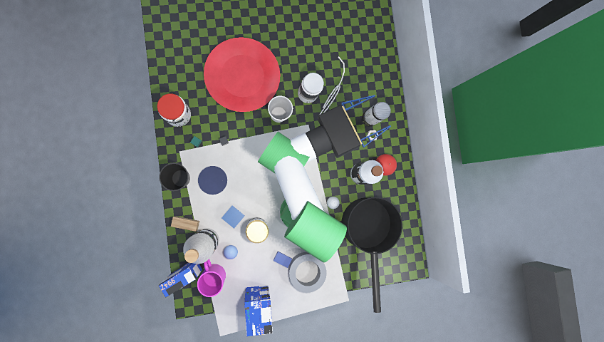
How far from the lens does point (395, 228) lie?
1.22 metres

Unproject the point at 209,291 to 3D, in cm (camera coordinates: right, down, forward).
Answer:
(-26.7, 34.9, 112.4)

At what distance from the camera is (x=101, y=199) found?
1.87 metres

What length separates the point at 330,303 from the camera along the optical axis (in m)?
1.24

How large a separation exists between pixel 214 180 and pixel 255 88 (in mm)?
318

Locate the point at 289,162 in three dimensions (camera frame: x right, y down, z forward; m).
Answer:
(-0.029, -0.019, 0.892)

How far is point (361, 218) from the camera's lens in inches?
49.58

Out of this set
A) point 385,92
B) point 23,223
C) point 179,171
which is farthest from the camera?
point 23,223

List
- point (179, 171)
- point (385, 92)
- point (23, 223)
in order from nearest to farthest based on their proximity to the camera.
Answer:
1. point (179, 171)
2. point (385, 92)
3. point (23, 223)

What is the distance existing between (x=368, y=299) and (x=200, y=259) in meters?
1.26

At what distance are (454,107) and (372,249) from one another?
1228 mm

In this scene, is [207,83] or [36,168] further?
[36,168]

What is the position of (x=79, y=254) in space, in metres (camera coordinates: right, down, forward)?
(-1.055, 0.397, 1.843)

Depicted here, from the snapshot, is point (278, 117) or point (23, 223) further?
point (23, 223)

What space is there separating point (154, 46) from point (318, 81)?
526mm

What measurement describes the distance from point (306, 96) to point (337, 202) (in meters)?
0.34

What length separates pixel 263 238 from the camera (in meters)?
1.10

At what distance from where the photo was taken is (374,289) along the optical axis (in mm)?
1143

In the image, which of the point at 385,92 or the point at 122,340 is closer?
the point at 385,92

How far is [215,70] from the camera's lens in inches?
48.11

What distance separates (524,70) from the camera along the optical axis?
1.56 metres

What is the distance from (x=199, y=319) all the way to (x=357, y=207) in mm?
1109

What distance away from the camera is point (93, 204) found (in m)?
1.86
